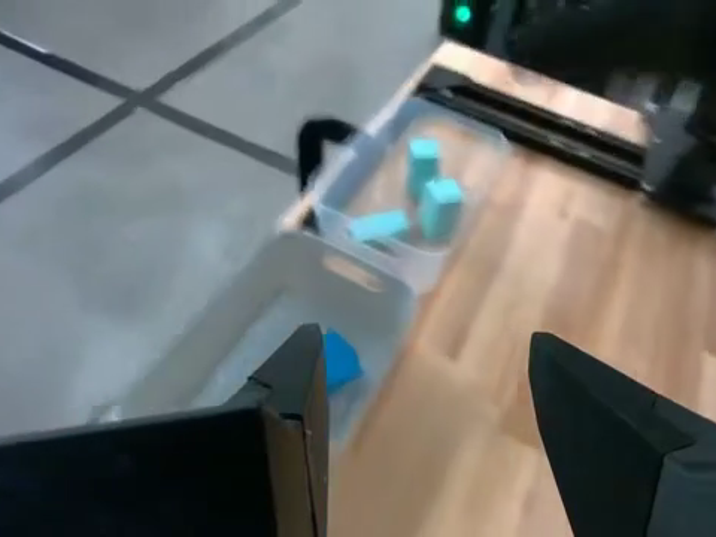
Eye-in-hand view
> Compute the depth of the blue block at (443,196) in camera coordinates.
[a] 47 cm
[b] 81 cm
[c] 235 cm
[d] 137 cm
a
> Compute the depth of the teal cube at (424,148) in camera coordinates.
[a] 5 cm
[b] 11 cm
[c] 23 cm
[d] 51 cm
d
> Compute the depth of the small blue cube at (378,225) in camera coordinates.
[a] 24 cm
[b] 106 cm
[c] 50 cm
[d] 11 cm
c
